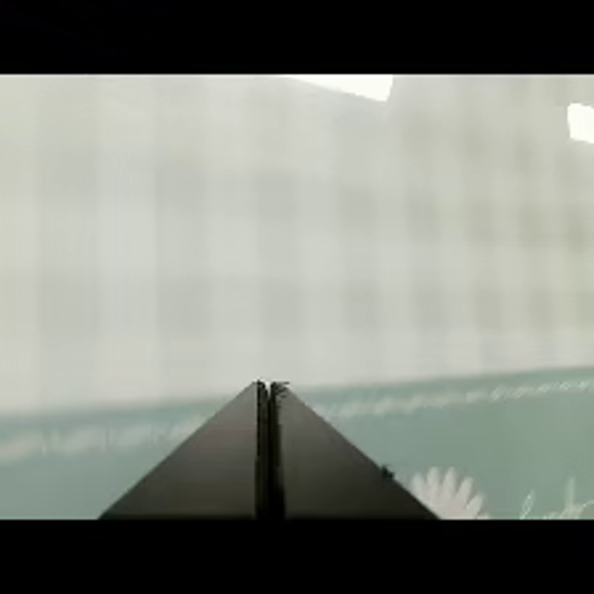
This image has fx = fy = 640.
* **point (529, 468) camera depth (centimetres):** 58
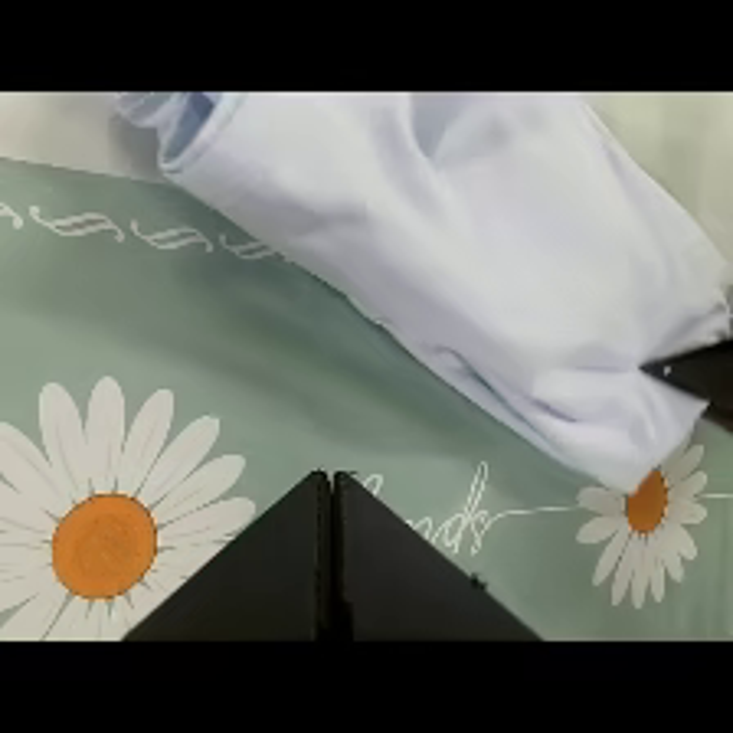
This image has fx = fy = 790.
* **point (60, 328) camera depth (centimetres):** 27
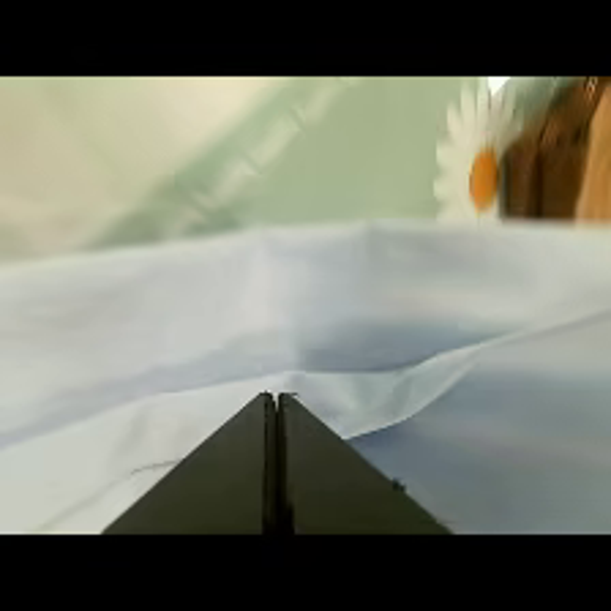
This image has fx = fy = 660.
* **point (355, 124) camera depth (centimetres):** 35
